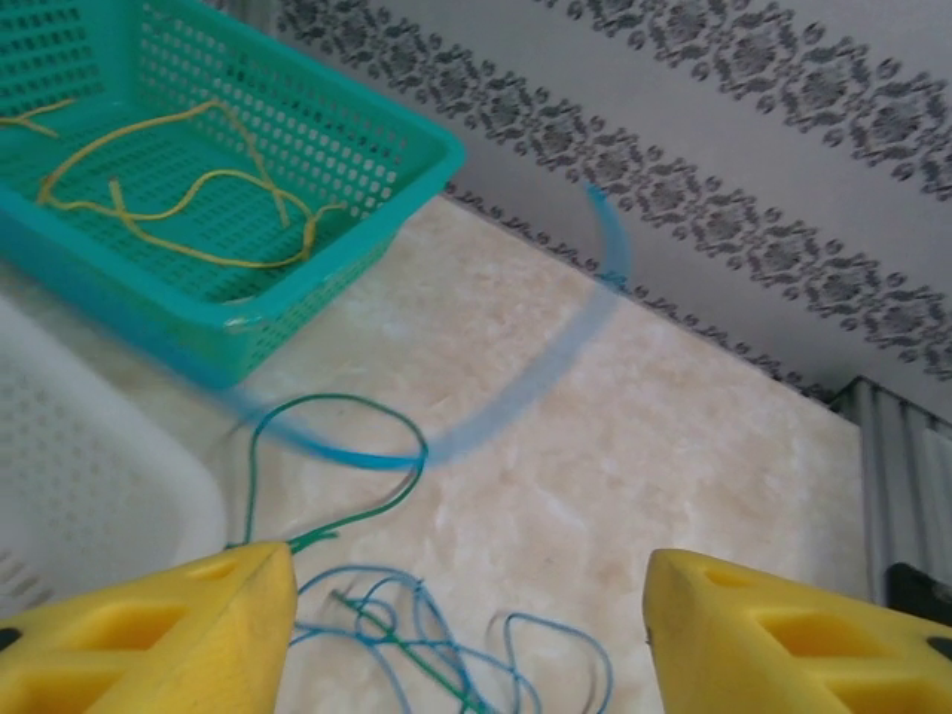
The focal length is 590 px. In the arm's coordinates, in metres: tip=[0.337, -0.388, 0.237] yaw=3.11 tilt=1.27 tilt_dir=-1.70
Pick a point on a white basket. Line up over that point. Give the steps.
White basket: at (107, 505)
Spot straight below the gripper: below the image
Offset right in the image: about -0.103 m
Offset up in the image: about 0.078 m
Image right, in the arm's axes = (cos(yaw), sin(yaw)) = (cos(3.11), sin(3.11)) = (-1.000, 0.032)
Image up, in the arm's axes = (-sin(yaw), cos(yaw)) = (-0.032, -1.000)
Move = offset right * image right + offset up * image up = -0.103 * (-1.000, 0.032) + 0.078 * (-0.032, -1.000) = (0.101, -0.081) m
New position = tip + move = (0.337, -0.388) + (0.101, -0.081) = (0.438, -0.469) m
Distance to move = sqrt(0.101^2 + (-0.081)^2) = 0.129 m
Already lined up (within 0.02 m)? 0.129 >= 0.02, so no
